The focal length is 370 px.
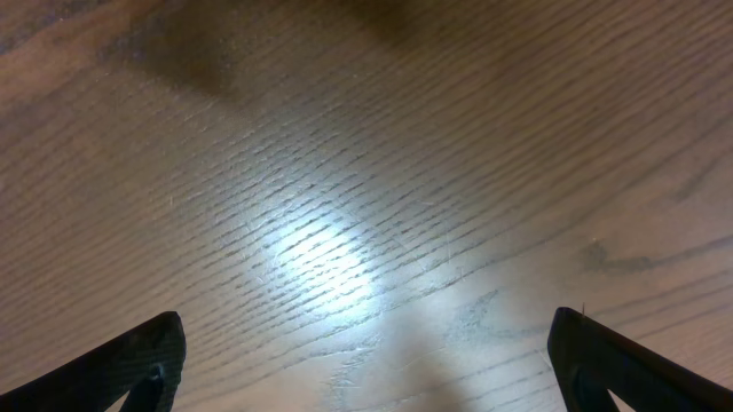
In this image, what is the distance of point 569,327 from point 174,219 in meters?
0.16

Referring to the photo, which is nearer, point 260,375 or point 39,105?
point 39,105

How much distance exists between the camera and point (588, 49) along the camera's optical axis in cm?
15.1

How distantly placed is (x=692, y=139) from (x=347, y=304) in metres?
0.18

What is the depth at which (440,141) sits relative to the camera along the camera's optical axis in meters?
0.16

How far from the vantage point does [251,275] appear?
18.0 centimetres

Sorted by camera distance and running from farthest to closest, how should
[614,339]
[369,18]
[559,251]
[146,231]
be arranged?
[559,251]
[146,231]
[369,18]
[614,339]

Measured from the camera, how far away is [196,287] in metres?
0.18

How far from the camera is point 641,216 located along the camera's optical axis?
186mm

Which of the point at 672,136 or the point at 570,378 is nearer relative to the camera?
the point at 570,378

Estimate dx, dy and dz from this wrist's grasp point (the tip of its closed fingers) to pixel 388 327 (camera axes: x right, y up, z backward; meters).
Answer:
(0.014, -0.032, -0.106)

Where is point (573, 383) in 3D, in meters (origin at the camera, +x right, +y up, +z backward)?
(0.047, -0.040, -0.082)

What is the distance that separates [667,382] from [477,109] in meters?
0.12

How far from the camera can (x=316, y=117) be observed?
153 millimetres

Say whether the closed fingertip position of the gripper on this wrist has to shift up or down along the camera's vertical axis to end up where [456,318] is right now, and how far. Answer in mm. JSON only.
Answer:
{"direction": "down", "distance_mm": 28}

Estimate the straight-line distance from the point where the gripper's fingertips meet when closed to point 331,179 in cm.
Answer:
8.4

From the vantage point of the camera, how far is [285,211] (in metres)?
0.17

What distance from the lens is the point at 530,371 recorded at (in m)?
0.22

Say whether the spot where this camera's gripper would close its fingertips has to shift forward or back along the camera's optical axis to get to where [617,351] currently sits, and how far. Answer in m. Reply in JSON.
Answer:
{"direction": "back", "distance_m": 0.024}

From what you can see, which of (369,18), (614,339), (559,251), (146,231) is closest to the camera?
(614,339)

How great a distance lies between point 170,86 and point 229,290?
0.10 meters

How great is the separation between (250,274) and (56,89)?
4.22 inches

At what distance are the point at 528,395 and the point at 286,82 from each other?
23.2 cm

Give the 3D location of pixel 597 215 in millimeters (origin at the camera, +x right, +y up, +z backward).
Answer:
(116, -6, -184)

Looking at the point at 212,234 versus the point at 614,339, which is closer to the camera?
the point at 614,339

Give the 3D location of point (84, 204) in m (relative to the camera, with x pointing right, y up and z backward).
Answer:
(-0.121, 0.000, -0.159)

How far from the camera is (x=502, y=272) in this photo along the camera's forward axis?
192mm
